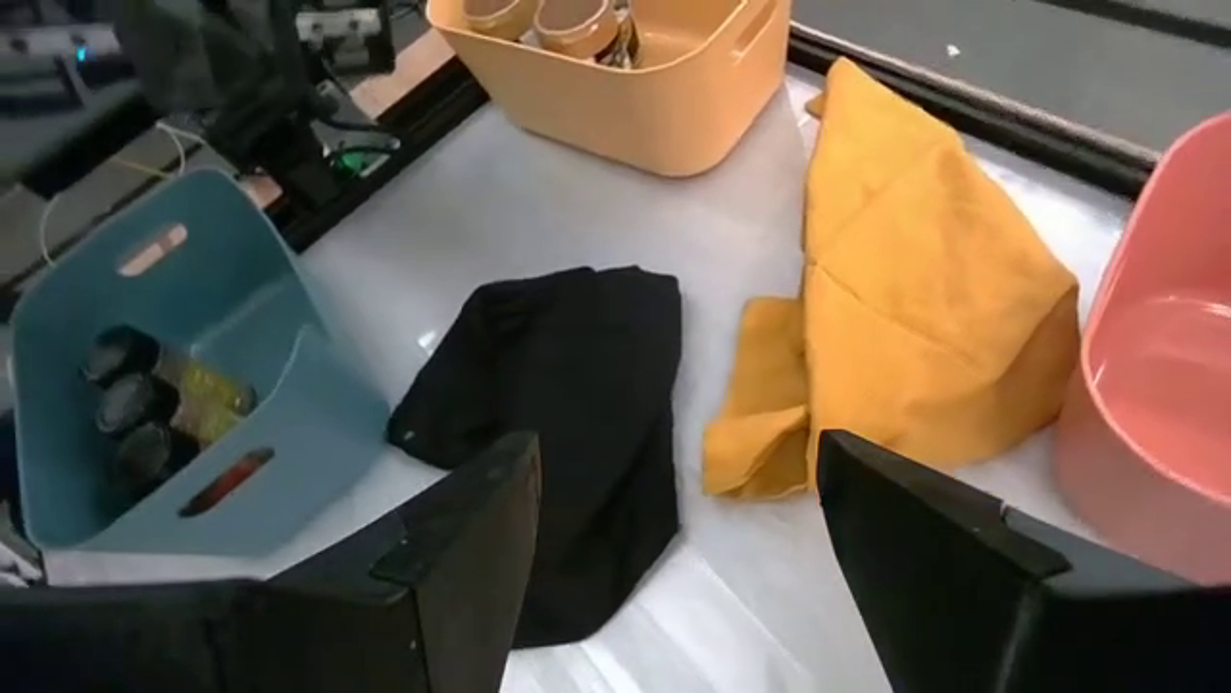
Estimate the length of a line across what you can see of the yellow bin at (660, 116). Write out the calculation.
True span ≈ 24.1 cm
Edge pixels: (485, 88), (776, 88)
Apparent span = 776 - 485 = 291 px
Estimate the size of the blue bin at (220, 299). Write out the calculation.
True span ≈ 23.5 cm
Edge pixels: (21, 491), (316, 305)
Apparent span = √((316 - 21)² + (491 - 305)²) = 349 px
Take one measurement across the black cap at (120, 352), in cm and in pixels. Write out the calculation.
True span ≈ 5.6 cm
Edge pixels: (82, 367), (154, 340)
Apparent span = √((154 - 82)² + (367 - 340)²) = 77 px
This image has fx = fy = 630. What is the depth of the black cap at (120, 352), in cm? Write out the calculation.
Distance from the camera = focal length × true span / apparent span = 630 × 5.6 / 77 = 45.8 cm
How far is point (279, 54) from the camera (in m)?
0.311
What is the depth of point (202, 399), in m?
0.424
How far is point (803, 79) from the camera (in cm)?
51.4
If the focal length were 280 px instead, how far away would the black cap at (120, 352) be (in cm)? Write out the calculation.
Distance from the camera = focal length × true span / apparent span = 280 × 5.6 / 77 = 20.4 cm
